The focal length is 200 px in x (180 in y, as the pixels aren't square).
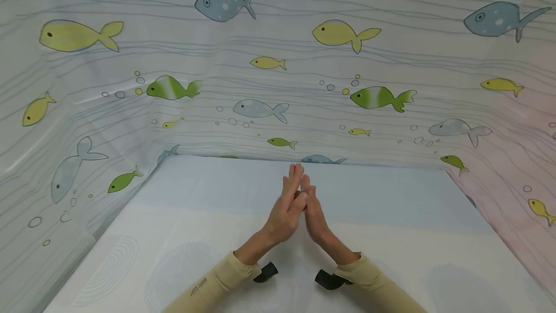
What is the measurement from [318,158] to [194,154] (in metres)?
0.45

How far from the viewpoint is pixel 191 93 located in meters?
0.57

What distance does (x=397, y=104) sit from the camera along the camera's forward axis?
0.57 m

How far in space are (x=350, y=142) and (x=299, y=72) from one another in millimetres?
302

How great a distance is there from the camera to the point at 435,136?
0.64 m

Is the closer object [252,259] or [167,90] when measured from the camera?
[252,259]

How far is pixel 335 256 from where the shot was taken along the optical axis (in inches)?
14.67

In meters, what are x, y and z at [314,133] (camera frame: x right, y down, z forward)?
(0.106, -0.082, 0.663)

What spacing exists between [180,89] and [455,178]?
912 millimetres

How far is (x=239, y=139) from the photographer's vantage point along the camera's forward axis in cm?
69.9

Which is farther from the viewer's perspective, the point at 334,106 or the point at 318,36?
the point at 334,106

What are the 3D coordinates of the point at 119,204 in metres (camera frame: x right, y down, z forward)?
(-0.432, 0.141, 0.543)

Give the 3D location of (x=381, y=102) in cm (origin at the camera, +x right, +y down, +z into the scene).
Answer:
(28.0, -16.9, 57.1)

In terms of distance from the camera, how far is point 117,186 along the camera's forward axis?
21.01 inches

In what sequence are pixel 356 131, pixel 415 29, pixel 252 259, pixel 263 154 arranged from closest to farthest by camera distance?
pixel 252 259 → pixel 415 29 → pixel 356 131 → pixel 263 154

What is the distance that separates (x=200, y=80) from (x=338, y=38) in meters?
0.36

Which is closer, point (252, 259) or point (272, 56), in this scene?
point (252, 259)

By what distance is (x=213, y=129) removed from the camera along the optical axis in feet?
2.21

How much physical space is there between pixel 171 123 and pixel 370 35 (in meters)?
0.59

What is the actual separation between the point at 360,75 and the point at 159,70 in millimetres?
511

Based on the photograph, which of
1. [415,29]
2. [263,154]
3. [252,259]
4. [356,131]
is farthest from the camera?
[263,154]

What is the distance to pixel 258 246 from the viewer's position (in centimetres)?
34.7

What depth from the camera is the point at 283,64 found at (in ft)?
1.71
